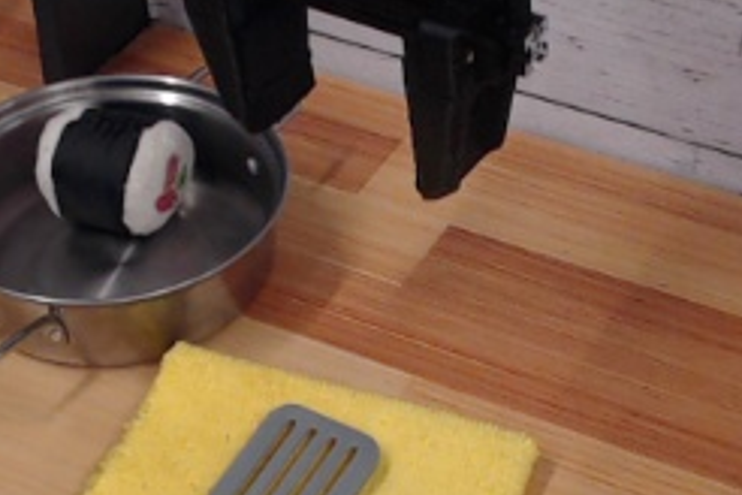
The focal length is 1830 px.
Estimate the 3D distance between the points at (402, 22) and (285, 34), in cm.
5.2
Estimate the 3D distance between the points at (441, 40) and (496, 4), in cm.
1.7
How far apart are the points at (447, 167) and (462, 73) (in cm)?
2.9
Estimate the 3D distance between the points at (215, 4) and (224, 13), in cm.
0.3
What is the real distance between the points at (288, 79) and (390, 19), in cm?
5.6
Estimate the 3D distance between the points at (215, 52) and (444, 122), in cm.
6.6
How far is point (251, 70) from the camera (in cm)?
44.7
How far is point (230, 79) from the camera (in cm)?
44.5
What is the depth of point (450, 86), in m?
0.40
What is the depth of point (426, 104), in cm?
41.2
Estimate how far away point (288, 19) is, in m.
0.45
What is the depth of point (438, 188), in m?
0.43
